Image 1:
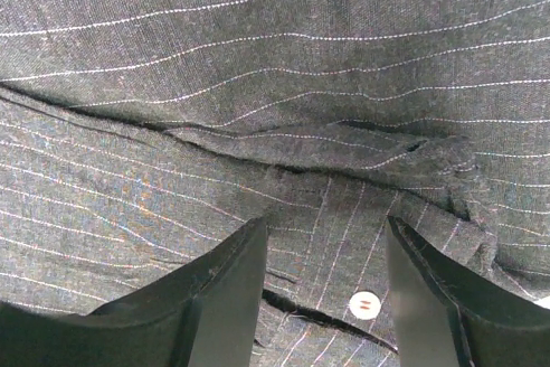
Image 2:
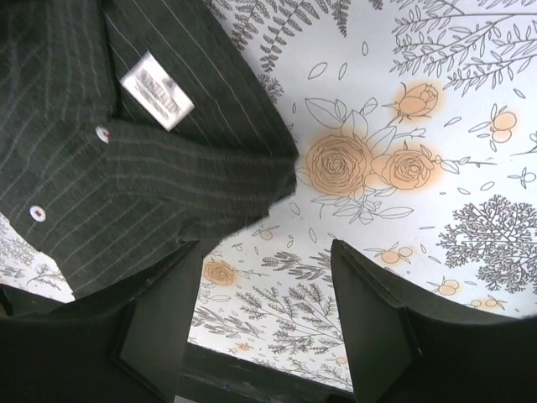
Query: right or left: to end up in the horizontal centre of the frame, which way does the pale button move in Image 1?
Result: left
